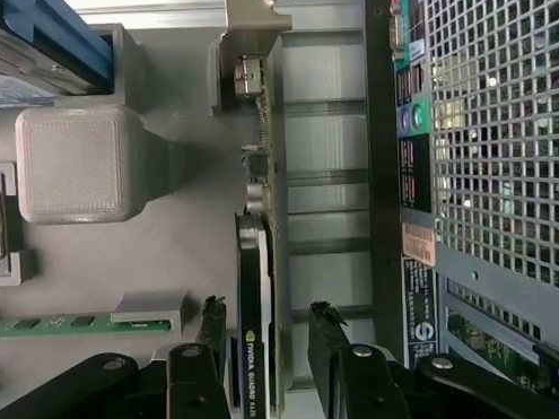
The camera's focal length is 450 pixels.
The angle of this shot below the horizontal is 80°.
